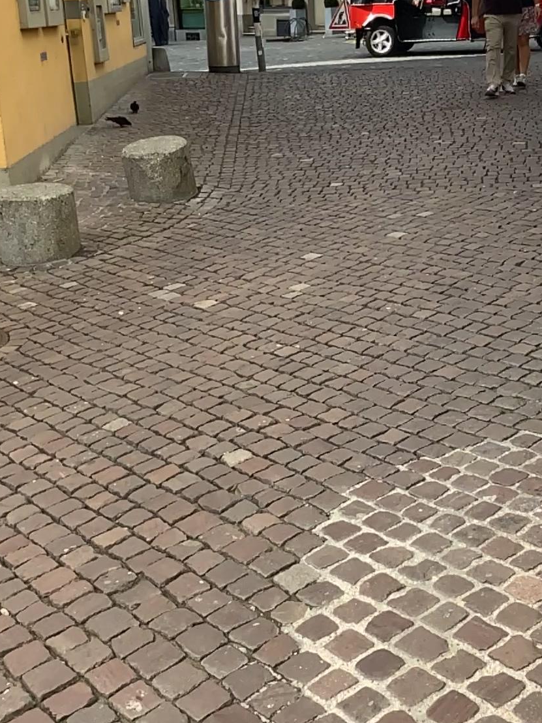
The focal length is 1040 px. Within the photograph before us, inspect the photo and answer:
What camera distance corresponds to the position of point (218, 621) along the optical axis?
8.47ft

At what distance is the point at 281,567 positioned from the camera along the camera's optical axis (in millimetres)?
2782

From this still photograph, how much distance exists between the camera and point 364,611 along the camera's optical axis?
8.30 ft

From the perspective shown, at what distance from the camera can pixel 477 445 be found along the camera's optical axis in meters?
3.31

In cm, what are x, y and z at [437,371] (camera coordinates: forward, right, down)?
(395, 64, 4)

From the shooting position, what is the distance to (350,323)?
15.2 feet

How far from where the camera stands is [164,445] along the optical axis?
3.65 m

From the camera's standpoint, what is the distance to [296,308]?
194 inches

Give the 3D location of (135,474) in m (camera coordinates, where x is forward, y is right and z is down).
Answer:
(3.46, -0.45, 0.37)

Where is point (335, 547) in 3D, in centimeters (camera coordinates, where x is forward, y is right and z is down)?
(284, 18, 51)

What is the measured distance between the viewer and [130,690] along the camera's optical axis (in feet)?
7.76

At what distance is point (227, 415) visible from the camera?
383 centimetres
